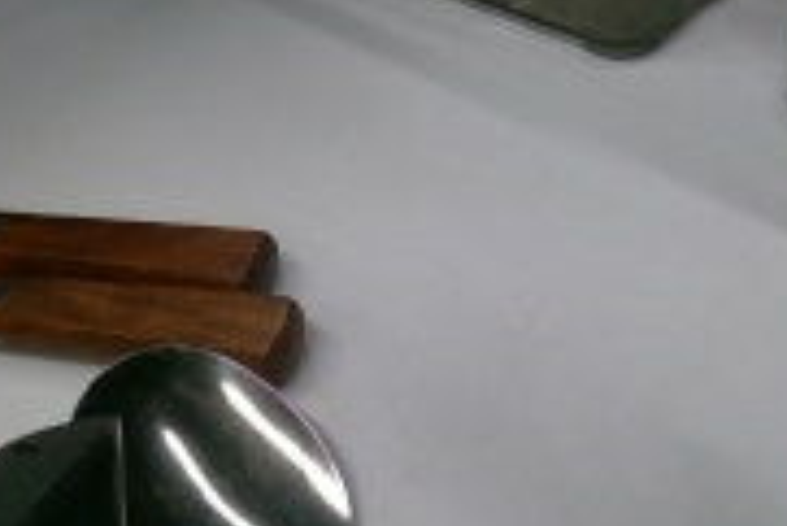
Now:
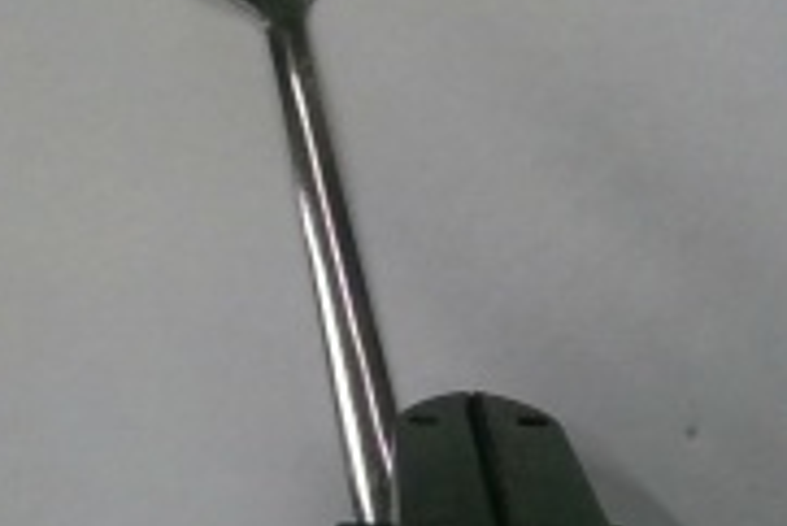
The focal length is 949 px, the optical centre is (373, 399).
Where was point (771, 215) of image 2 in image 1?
out of view
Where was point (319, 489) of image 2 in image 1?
out of view
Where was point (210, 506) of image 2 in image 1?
out of view
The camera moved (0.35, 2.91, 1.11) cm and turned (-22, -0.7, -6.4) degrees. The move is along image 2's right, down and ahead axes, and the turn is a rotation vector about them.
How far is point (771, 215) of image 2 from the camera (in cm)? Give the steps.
In image 1: out of view, so can't triangulate
Depth by eye ≈ 11.7 cm
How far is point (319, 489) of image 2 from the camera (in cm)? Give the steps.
In image 1: out of view, so can't triangulate
Depth by eye ≈ 11.2 cm
